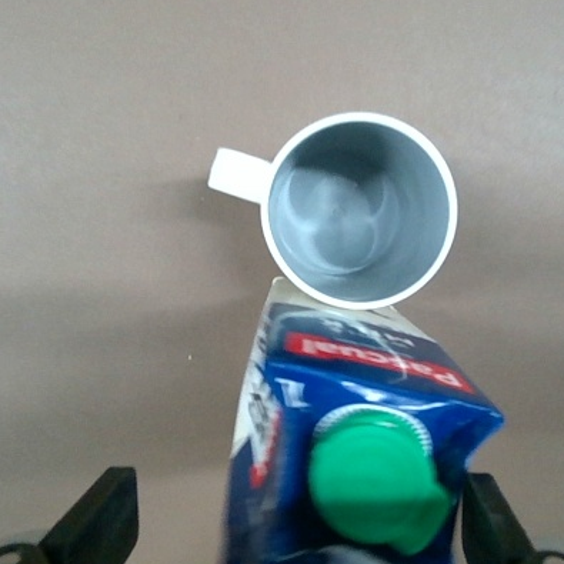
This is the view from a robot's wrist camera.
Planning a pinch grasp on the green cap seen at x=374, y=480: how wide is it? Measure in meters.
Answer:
approx. 0.030 meters
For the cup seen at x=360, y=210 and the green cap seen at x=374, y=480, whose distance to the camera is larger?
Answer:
the cup
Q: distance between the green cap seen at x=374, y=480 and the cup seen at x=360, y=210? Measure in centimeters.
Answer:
approx. 21.6 centimeters
